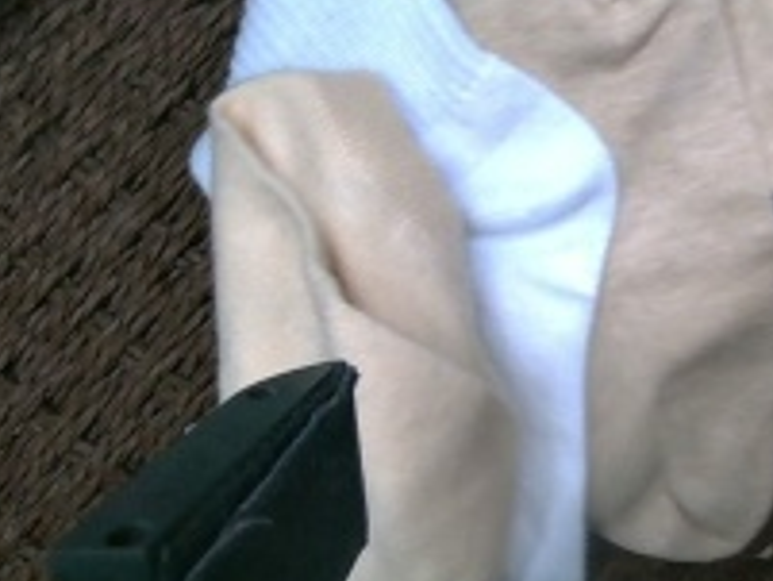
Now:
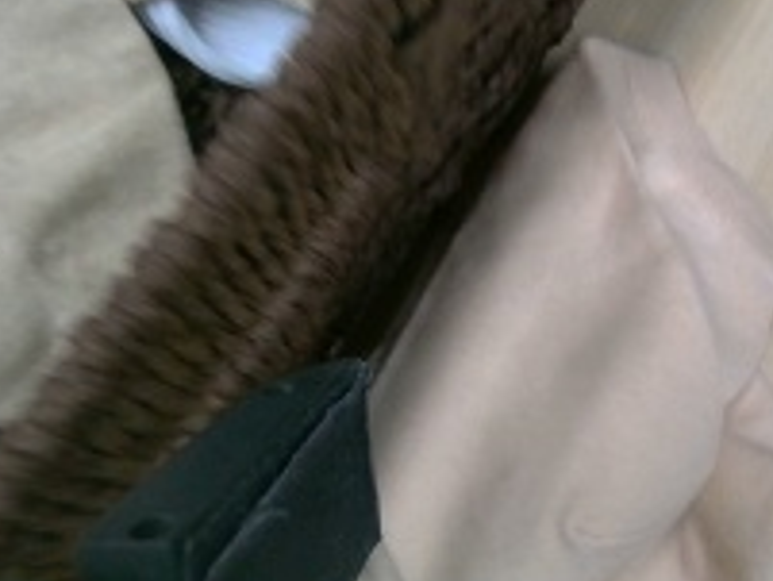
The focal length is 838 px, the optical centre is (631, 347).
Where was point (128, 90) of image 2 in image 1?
[753, 267]
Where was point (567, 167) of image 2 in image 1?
out of view
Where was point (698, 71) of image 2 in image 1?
out of view
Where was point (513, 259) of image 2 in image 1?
out of view
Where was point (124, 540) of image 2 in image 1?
on the gripper
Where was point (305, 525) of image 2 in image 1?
on the gripper
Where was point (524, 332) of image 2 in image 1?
out of view
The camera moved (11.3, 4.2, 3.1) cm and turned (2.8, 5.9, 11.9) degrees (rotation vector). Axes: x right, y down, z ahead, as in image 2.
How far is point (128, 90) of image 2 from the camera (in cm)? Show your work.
In image 1: (753, 267)
Lens distortion: small
Without the rotation = (753, 267) rotated by (-2.8, -5.9, -11.9) degrees = (652, 294)
Parallax in x = 652 - 128 = 524 px
Pixels from centre = 652 - 631 = 21 px
Depth = (focal length * move right - pixels from centre * move ahead) / parallax = (838 * 11.3 - 21 * 3.1) / 524 = (9469.4 - 65.1) / 524 = 9404.3 / 524 = 17.9 cm
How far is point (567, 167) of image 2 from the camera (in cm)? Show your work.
In image 1: out of view, so can't triangulate
Estimated depth ≈ 20.8 cm
